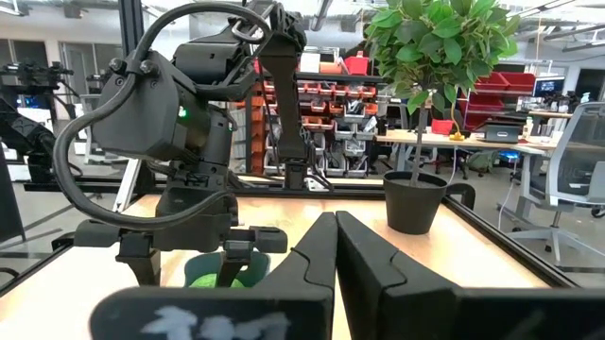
Which is nearer to the camera, would you say: pixel (390, 218) or pixel (550, 94)? pixel (390, 218)
How far does the camera sit from pixel (292, 89)? [centimetres] No need to be exact. Write numbers in words. fifty-eight centimetres
camera to pixel (417, 267) distance pls
[centimetres] No need to be exact. Write numbers in words. six centimetres
Would pixel (423, 138) be farther from the viewpoint than pixel (409, 72)? True or false? true
